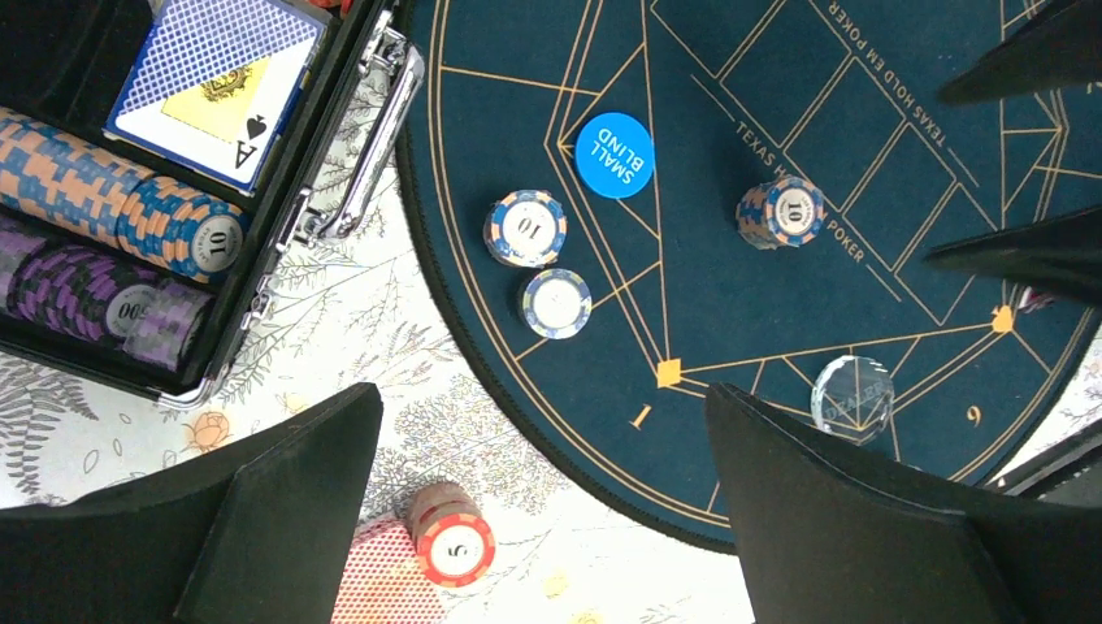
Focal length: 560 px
[request] i wonder if the blue disc is wider than 4 inches
(Y/N)
[reply] N.
[request] Estimate depth: the black case. I need it in inches.
[reply] 9.9 inches.
